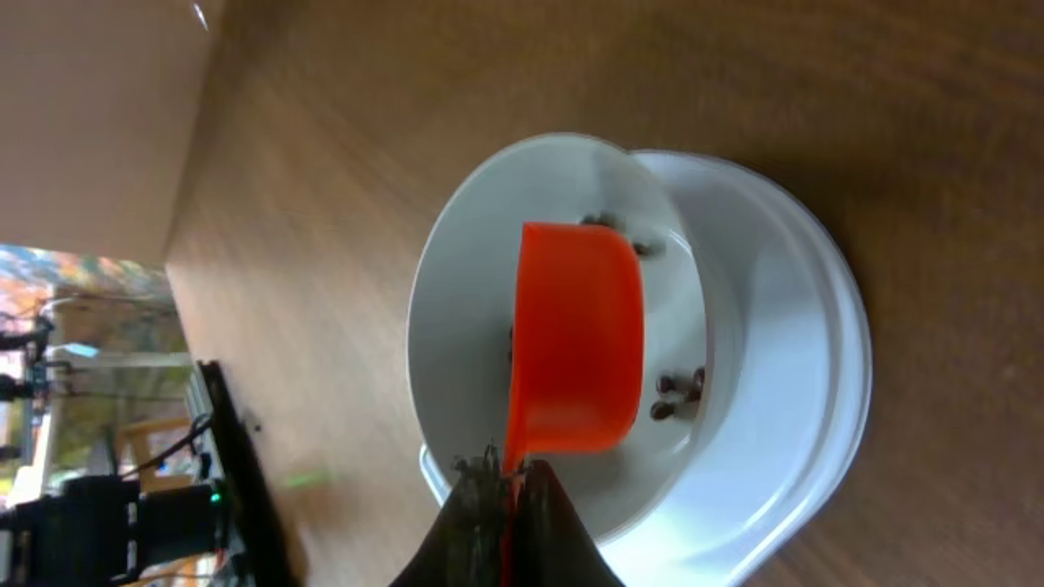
Any idea how wide the scoop located at (578,287) is?

About 3cm across.

What is the depth value of the scoop located at (578,287)?

Around 11cm.

Along its longest axis, how long is the scoop located at (578,287)?

My estimate is 5cm.

